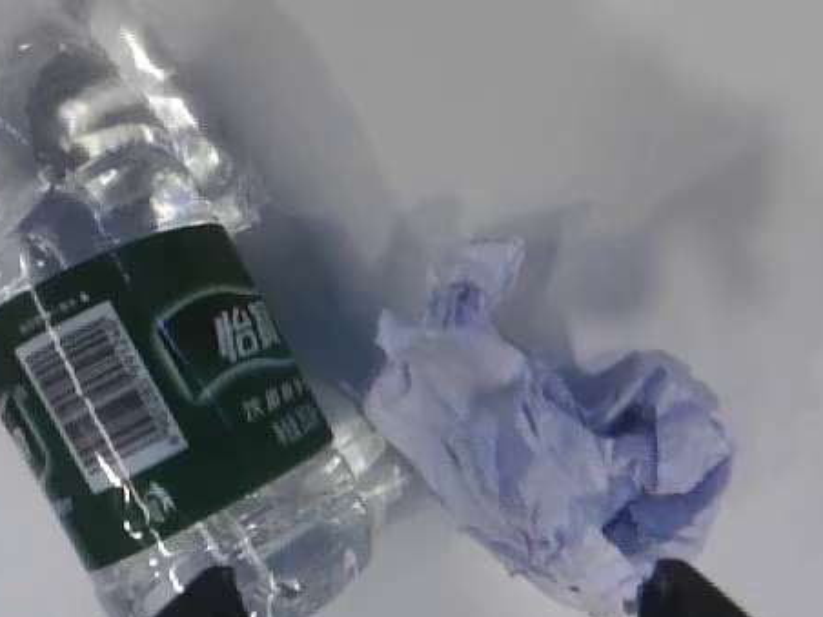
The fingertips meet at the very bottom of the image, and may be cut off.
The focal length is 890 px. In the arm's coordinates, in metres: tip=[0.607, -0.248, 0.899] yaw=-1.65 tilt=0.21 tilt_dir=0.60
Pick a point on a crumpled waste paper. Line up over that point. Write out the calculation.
Crumpled waste paper: pixel (559, 455)
Where the gripper would land: (461, 483)
Offset right in the picture ≈ 0.018 m
Offset up in the picture ≈ 0.004 m
Picture right, in the arm's axes = (cos(yaw), sin(yaw)) = (cos(-1.65), sin(-1.65)) = (-0.079, -0.997)
Picture up, in the arm's axes = (-sin(yaw), cos(yaw)) = (0.997, -0.079)
Move = offset right × picture right + offset up × picture up = 0.018 × (-0.079, -0.997) + 0.004 × (0.997, -0.079) = (0.003, -0.018) m
New position = tip + move = (0.607, -0.248) + (0.003, -0.018) = (0.610, -0.266) m
Distance to move = √(0.003² + (-0.018)²) = 0.018 m
Lined up already (within 0.02 m)? 0.018 < 0.02, so yes
